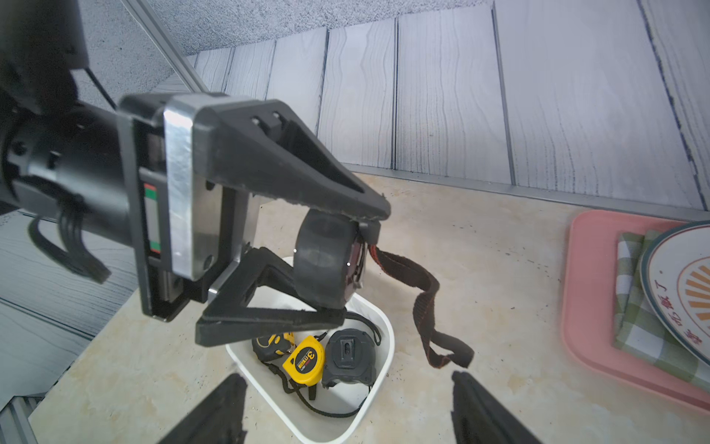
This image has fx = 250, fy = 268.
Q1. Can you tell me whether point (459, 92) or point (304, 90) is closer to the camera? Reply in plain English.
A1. It's point (459, 92).

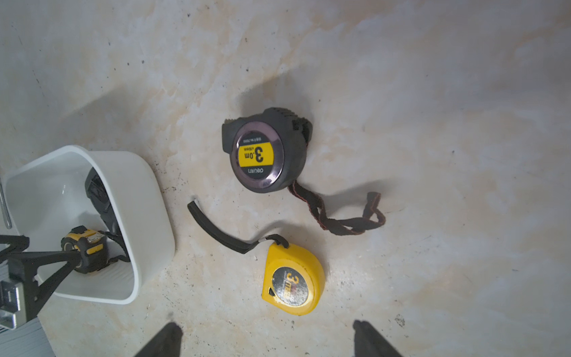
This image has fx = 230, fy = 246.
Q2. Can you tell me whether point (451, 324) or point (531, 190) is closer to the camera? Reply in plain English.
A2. It's point (531, 190).

